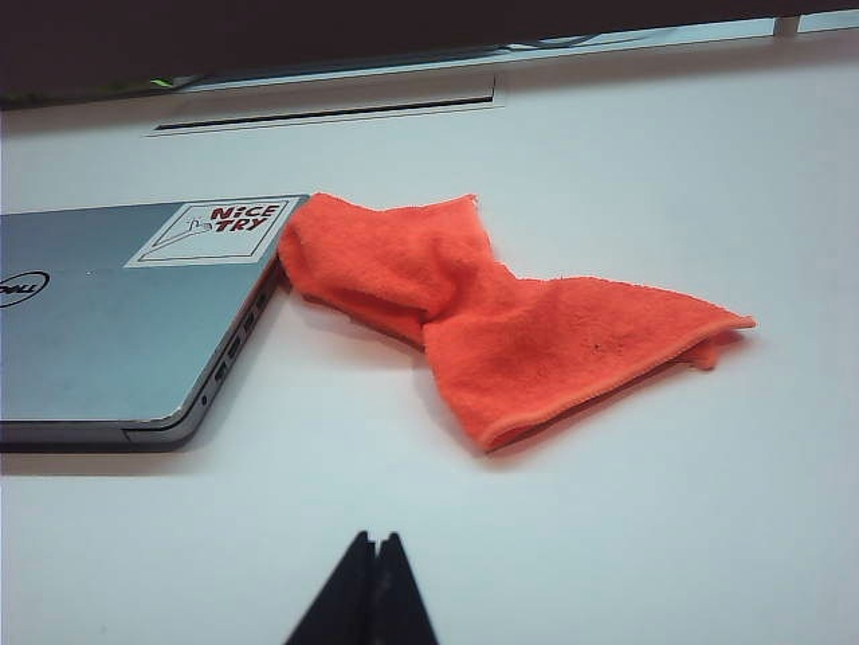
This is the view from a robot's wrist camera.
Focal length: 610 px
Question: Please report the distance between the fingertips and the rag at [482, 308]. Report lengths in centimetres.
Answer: 20.8

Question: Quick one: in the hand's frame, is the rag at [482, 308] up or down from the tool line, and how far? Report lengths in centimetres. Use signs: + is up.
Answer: -6.8

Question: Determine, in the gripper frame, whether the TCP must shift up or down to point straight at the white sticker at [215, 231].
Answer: down

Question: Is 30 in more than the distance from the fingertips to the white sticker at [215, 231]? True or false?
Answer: true

